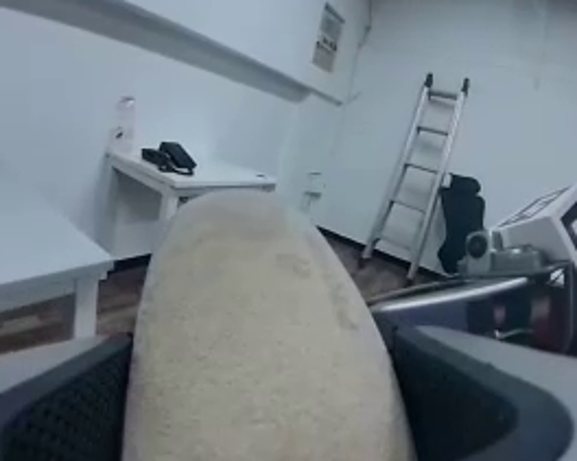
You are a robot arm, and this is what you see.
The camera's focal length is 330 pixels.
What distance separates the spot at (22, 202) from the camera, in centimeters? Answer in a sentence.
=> The camera is separated from the spot at (22, 202) by 68 cm.
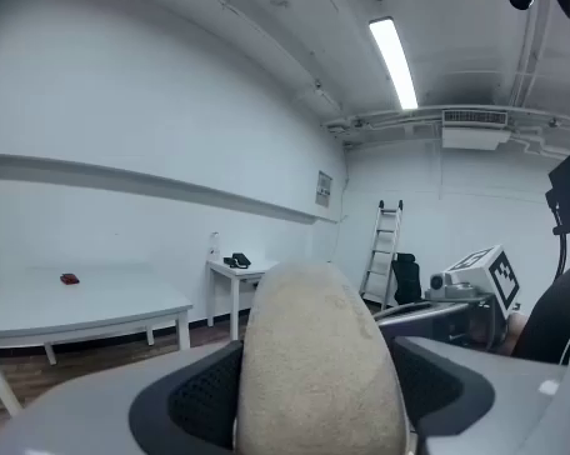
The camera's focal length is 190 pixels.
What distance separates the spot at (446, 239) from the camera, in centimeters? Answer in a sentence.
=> The camera is separated from the spot at (446, 239) by 214 cm.
